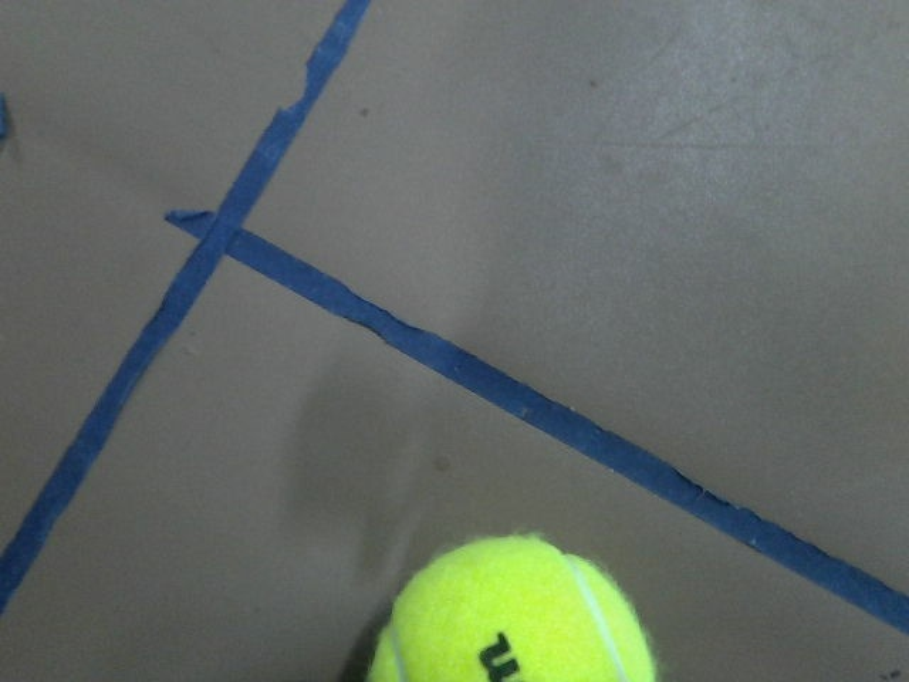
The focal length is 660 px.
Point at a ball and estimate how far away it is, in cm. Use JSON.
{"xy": [503, 610], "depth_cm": 14.4}
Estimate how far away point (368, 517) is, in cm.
20.1
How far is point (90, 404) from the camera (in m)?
0.209
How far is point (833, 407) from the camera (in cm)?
19.9
